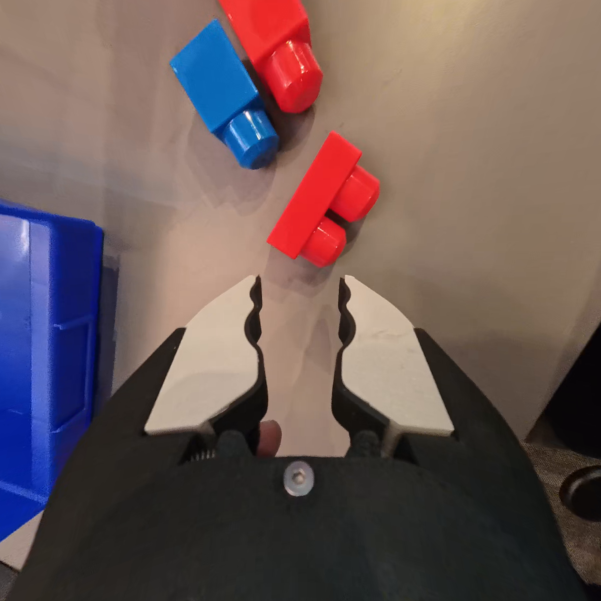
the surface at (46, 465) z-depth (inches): 6.8
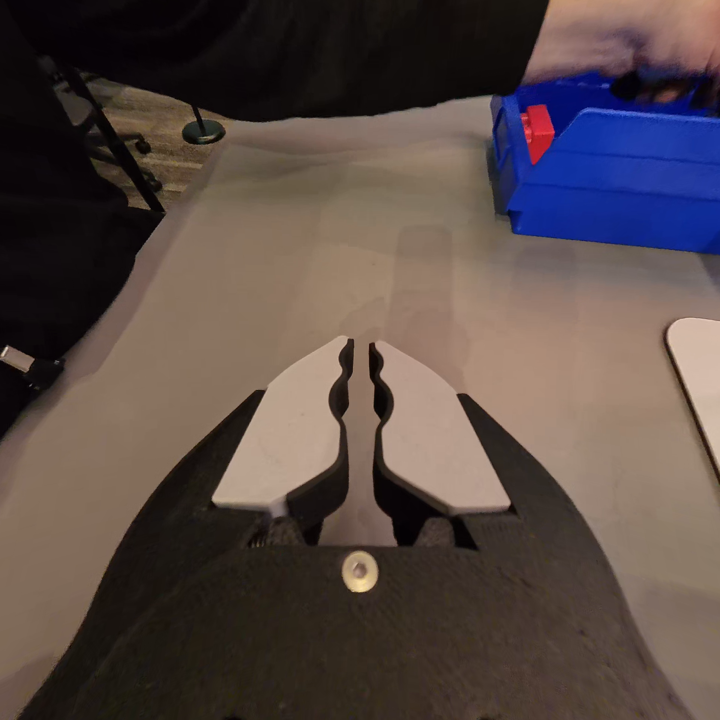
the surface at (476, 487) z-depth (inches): 2.7
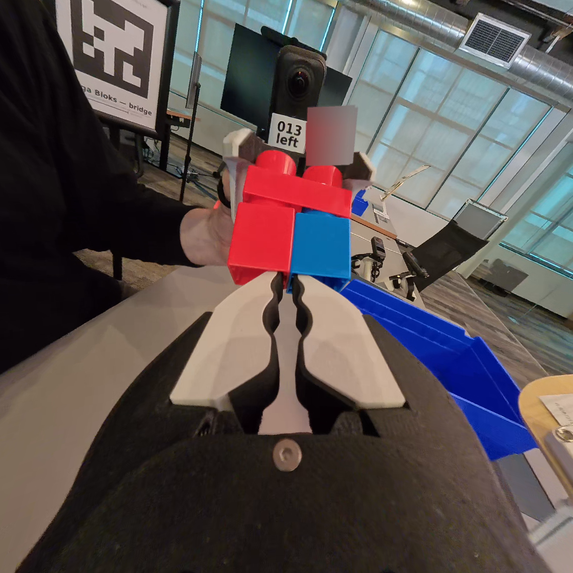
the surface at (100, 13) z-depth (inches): 20.5
